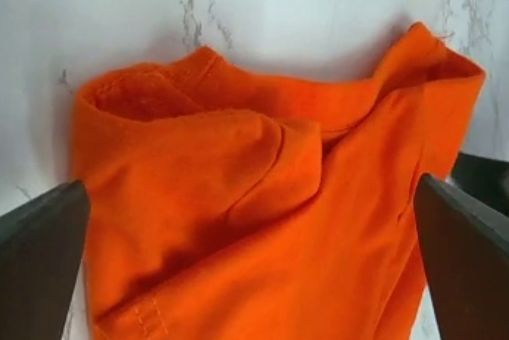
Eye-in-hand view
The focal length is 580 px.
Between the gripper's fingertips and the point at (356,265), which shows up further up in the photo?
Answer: The gripper's fingertips
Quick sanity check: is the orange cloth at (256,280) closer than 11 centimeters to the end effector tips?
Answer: Yes
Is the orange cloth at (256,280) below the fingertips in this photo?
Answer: Yes
